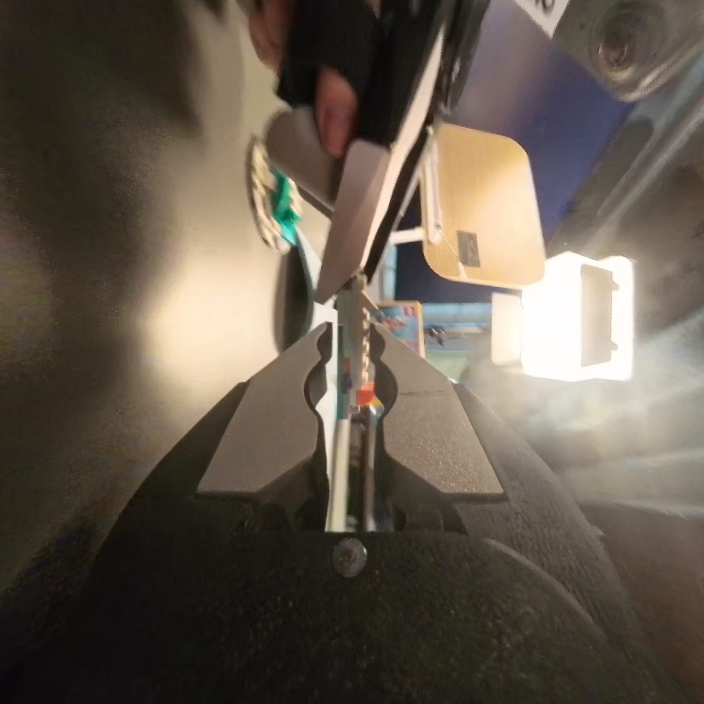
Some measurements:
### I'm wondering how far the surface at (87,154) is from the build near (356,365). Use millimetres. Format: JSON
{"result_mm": 108}

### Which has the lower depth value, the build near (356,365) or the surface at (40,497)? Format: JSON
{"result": "surface at (40,497)"}

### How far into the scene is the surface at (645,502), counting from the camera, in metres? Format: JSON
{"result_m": 2.318}

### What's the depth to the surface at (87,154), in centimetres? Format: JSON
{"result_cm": 7.5}

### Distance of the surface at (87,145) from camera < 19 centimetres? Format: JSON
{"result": true}

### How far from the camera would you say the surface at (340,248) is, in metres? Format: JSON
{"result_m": 0.121}

